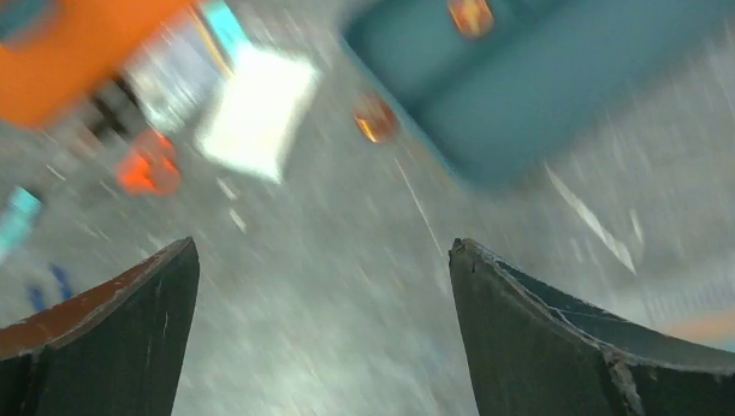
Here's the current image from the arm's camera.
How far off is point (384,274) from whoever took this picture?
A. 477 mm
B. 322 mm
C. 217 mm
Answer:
B
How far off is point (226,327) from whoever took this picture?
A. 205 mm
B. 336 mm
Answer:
B
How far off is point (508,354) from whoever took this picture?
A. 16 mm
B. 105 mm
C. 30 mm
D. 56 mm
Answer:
B
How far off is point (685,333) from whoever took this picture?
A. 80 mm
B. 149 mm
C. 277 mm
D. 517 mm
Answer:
C
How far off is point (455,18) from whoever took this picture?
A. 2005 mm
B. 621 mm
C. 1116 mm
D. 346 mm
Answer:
D
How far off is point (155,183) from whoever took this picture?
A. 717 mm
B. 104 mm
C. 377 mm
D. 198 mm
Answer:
C
